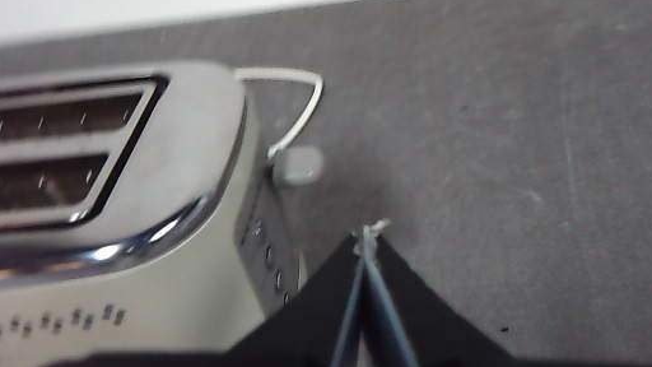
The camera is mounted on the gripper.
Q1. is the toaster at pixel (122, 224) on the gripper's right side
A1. No.

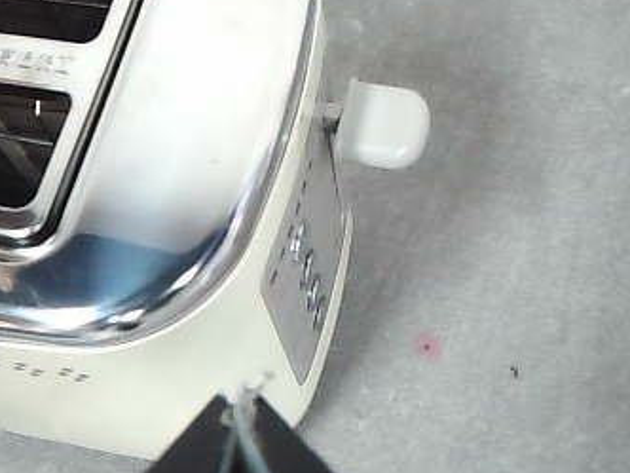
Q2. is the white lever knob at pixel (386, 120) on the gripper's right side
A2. Yes.

